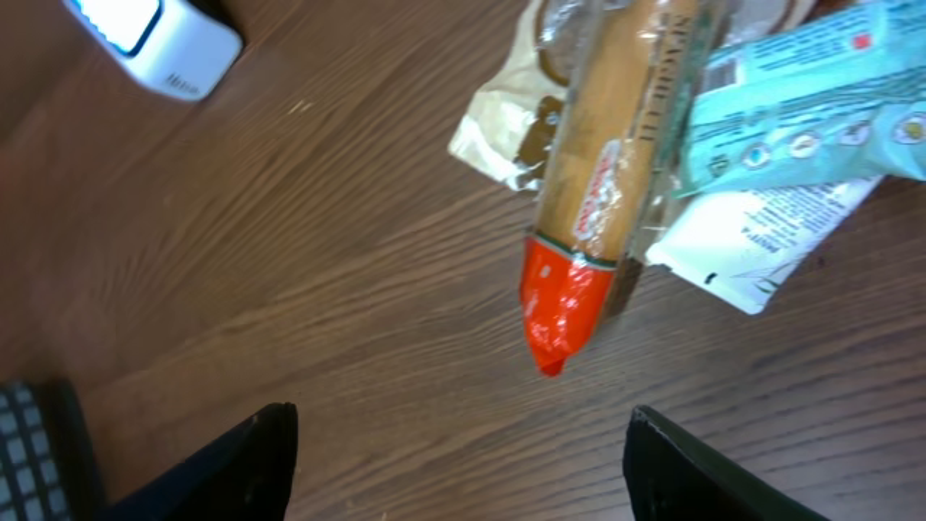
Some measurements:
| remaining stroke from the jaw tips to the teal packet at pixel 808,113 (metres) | 0.144 |
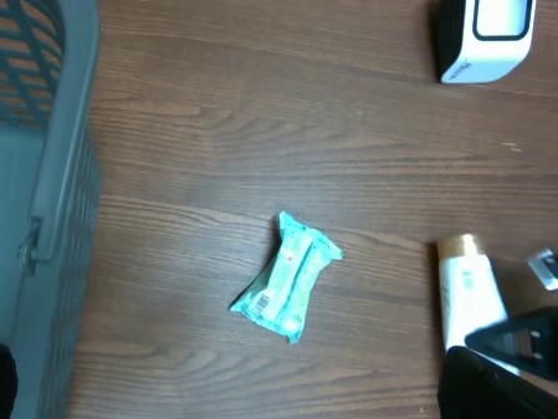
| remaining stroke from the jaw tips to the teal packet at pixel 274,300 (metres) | 0.291 |
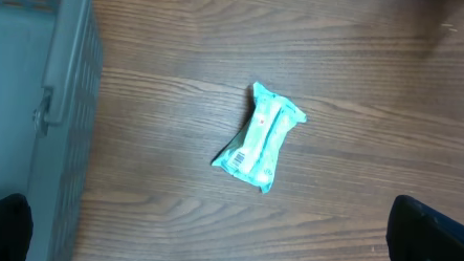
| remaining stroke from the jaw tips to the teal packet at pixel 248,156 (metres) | 0.290 |
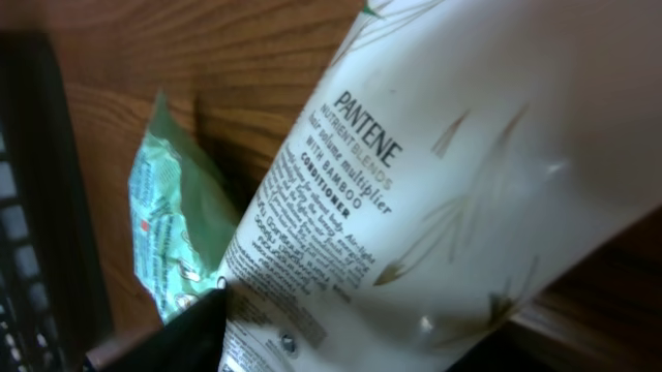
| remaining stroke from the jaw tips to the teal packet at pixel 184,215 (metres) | 0.028 |
